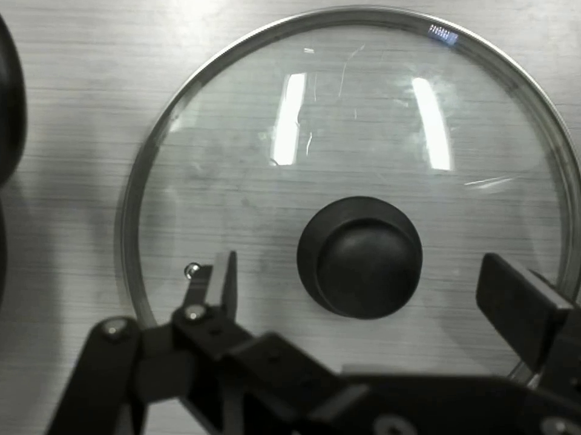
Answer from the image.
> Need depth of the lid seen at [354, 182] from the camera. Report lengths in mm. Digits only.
250
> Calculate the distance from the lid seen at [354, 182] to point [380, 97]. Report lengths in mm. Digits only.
48
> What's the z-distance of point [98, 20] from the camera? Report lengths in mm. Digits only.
238
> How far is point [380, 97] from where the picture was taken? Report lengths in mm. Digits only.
244
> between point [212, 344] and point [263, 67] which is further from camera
point [263, 67]
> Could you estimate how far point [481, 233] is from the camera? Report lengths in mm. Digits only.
254
